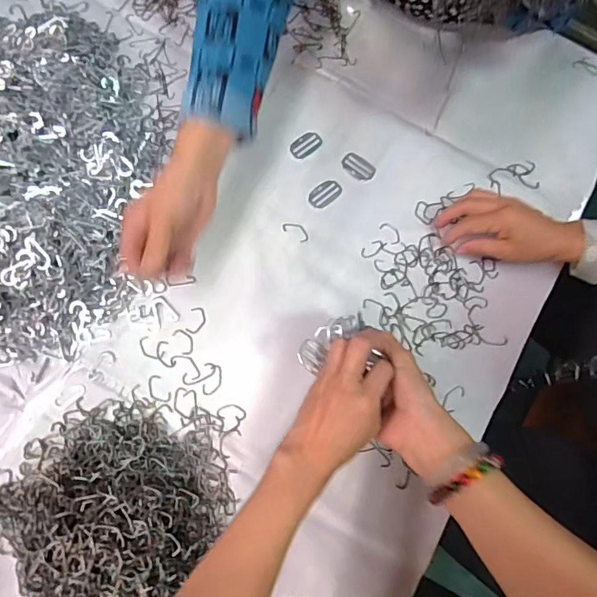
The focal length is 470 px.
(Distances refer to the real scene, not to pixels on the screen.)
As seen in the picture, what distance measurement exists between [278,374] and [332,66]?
17.51 inches

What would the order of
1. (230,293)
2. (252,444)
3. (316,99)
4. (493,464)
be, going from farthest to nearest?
1. (316,99)
2. (230,293)
3. (252,444)
4. (493,464)

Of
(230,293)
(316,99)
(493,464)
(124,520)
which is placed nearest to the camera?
(493,464)

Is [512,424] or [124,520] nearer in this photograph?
[124,520]

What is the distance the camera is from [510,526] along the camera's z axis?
1.143ft

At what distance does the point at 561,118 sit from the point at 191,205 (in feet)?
1.801

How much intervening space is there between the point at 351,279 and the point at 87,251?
12.48 inches

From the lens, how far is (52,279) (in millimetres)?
526

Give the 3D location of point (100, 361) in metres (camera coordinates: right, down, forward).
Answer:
(-0.230, 0.073, 0.549)

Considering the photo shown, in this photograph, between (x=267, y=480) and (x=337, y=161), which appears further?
(x=337, y=161)

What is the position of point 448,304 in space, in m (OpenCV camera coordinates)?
(0.185, 0.008, 0.582)

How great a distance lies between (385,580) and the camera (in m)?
0.500

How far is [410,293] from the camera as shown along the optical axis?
58.4 cm

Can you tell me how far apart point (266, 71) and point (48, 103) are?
0.285 metres

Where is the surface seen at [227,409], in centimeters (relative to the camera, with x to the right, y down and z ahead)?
(-8.1, 12.7, 53.9)

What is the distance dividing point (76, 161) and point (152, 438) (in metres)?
0.353

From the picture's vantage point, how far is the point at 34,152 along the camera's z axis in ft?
1.862

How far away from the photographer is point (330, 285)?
23.00 inches

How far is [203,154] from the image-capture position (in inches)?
17.25

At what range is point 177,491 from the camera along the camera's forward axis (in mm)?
485

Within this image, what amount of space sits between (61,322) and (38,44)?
1.213 feet

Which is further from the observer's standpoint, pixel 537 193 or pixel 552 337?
pixel 552 337

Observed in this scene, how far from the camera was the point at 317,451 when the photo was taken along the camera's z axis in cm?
40.6
